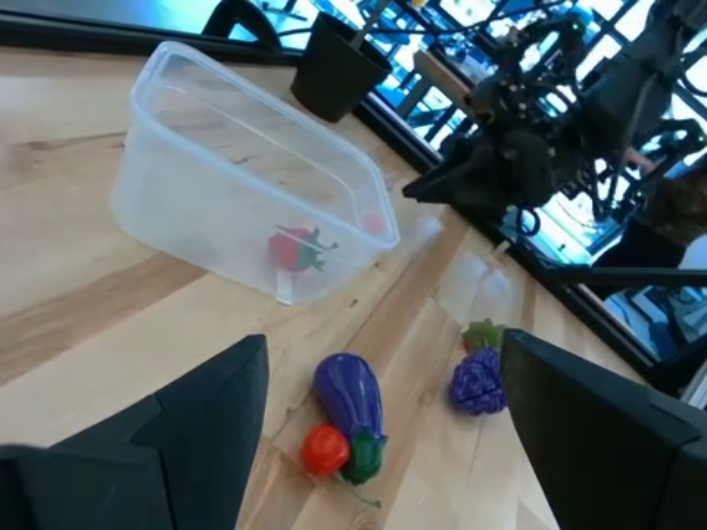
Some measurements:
The spot at (254, 25) vs the spot at (246, 172): how much deeper into the scene is the first? -> 40.7cm
The spot at (246, 172) to the spot at (148, 339), how far? -> 10.0cm
Tell me the distance from the camera to the spot at (364, 172). -> 36.5cm
Which one is closer to the lens, the spot at (199, 295) or the spot at (148, 339), in this image? -> The spot at (148, 339)
Give an estimate of the distance between the spot at (199, 295) and the spot at (254, 25). -> 50.4cm
